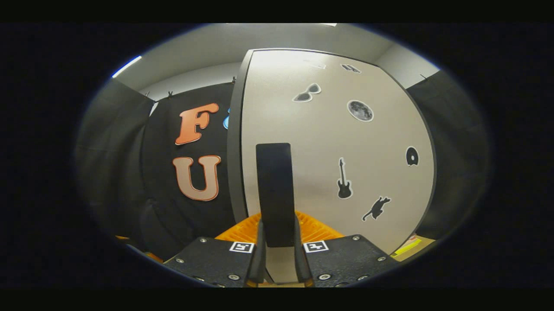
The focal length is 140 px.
What's the z-distance of the point @ column 338, row 142 from the camera, in m? 0.163
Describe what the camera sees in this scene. A gripper with black-and-white markers on its base points toward a large pale panel decorated with stickers or magnets, including a guitar and sunglasses. To the left, large orange and pinkish letters hang on a dark backdrop. The view is through a fisheye lens, with dark curtains around the sides and a light overhead.
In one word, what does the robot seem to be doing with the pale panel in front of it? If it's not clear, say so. Unclear
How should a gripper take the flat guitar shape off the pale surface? Gently lift it by an edge
Could you estimate how far the surface at column 322, row 192 is from the camera, in m? 0.153
